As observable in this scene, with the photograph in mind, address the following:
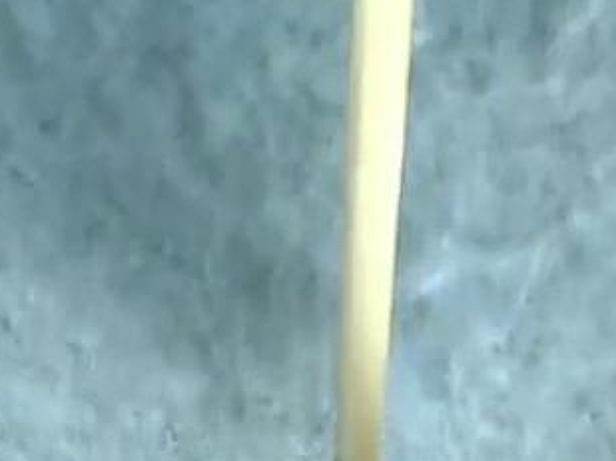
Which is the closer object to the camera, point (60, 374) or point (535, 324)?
point (535, 324)

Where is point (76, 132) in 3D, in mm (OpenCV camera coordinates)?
(-30, -13, 126)

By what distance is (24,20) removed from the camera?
0.394ft

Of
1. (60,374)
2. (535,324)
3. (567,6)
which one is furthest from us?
(60,374)

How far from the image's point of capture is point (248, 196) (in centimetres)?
12.3

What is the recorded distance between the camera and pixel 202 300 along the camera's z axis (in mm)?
135

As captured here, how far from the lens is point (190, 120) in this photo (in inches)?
4.71

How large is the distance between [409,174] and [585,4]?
29 millimetres

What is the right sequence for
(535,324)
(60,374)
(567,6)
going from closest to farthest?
1. (567,6)
2. (535,324)
3. (60,374)

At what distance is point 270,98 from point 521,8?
0.107 feet

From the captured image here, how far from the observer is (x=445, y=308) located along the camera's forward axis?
122 millimetres

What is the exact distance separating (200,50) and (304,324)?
41 mm

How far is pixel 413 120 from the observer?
0.360 ft

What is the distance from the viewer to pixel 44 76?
0.12 meters

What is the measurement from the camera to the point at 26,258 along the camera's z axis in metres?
0.14

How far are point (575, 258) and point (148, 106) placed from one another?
0.190 feet

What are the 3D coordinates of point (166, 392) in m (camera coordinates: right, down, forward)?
(-0.023, 0.026, 0.148)

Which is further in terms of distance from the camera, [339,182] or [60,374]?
[60,374]

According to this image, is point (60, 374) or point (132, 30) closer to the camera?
point (132, 30)

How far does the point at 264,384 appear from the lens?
140 mm

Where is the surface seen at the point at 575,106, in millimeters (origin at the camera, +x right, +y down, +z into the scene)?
(31, -14, 102)

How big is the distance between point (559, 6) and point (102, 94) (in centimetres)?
5.9
